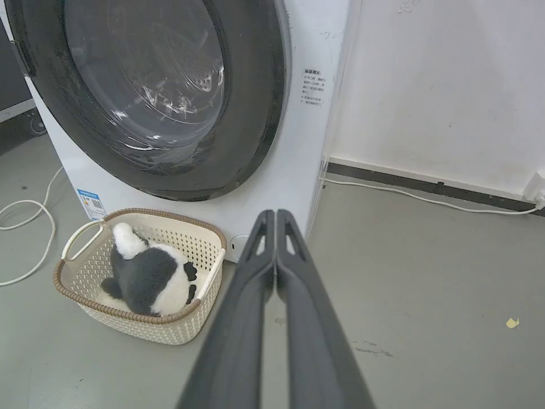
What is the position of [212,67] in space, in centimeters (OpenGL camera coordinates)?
(-9.7, 21.8, -43.7)

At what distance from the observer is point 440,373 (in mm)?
549

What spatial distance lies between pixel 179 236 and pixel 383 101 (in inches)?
28.32

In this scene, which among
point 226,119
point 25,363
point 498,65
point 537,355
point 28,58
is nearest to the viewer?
point 226,119

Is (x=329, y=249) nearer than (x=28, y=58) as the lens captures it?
No

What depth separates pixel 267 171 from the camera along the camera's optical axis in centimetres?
48.7

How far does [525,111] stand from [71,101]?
1.124 m

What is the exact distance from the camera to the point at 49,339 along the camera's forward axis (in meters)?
0.550

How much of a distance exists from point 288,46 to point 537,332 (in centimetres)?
81.2

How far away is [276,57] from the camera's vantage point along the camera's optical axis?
32.9cm

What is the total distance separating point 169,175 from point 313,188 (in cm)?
26.1

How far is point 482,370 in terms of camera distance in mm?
554

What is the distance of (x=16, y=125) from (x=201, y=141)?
1.429 m

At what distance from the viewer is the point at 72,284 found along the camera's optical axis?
0.539 metres

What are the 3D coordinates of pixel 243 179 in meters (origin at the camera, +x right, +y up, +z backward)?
(-0.047, 0.042, -0.450)

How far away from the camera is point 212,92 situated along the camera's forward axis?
462mm

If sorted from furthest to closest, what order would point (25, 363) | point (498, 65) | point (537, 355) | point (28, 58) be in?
point (498, 65) > point (537, 355) > point (25, 363) > point (28, 58)

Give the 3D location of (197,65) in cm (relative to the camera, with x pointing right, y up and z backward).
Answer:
(-12.3, 22.6, -44.6)

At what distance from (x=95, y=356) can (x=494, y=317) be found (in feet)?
2.884

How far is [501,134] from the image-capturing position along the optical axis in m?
0.825

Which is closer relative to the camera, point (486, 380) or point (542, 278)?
point (486, 380)

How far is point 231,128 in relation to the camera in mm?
411
